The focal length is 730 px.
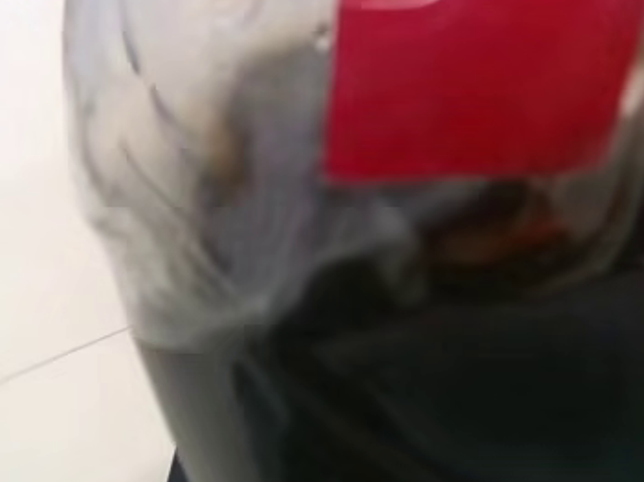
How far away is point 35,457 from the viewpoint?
7.28 inches

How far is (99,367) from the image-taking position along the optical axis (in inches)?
8.08

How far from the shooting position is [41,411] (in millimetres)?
195

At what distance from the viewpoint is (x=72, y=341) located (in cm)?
21.3

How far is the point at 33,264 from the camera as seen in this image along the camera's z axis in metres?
0.239

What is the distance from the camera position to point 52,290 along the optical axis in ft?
0.752
